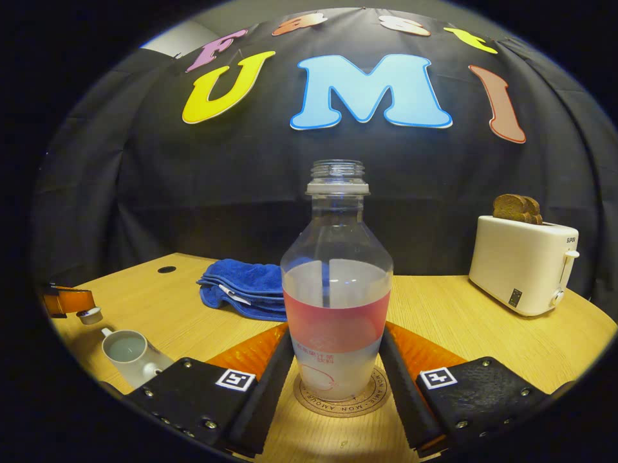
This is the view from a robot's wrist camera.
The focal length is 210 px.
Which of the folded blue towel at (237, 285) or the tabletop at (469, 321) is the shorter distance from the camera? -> The tabletop is closer.
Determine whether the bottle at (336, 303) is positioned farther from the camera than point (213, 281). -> No.
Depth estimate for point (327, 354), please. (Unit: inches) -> 3.3 in.
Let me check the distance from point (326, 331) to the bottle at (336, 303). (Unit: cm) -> The distance is about 1.8 cm.
